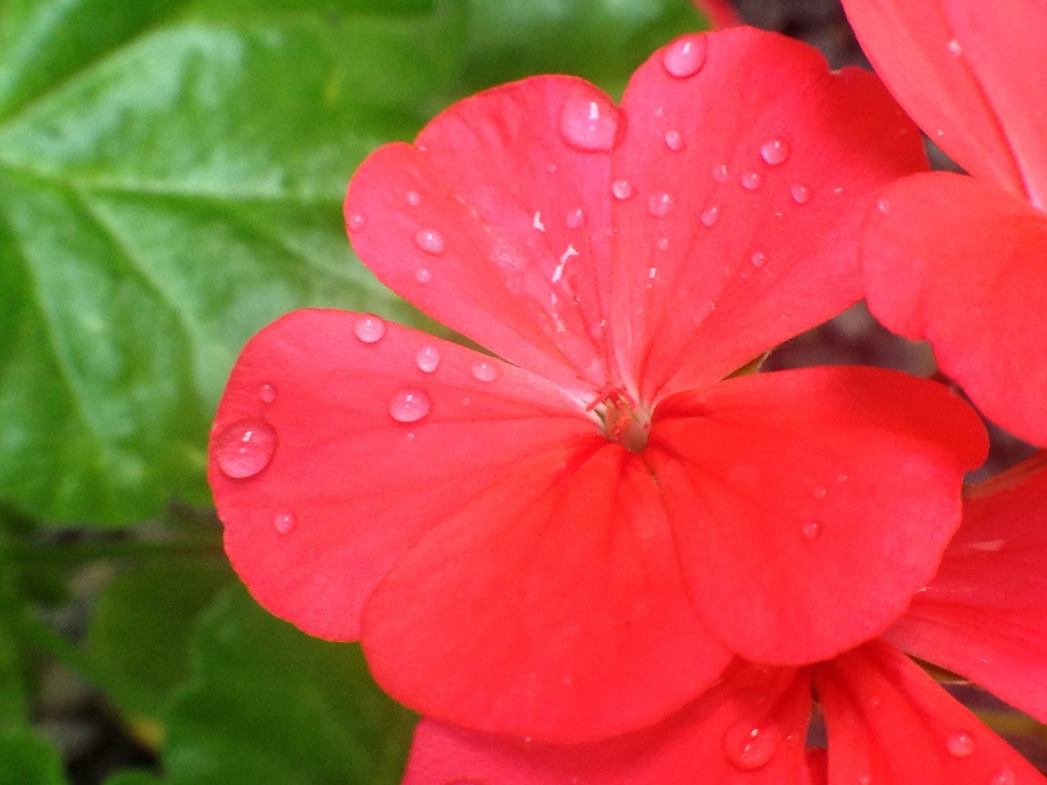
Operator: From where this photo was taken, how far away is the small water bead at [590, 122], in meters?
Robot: 0.089
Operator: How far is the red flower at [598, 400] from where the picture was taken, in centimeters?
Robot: 8.8
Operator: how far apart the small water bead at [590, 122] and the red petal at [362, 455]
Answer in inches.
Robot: 0.9
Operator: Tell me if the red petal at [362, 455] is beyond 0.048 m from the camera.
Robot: yep
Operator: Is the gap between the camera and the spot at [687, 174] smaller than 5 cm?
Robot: nope
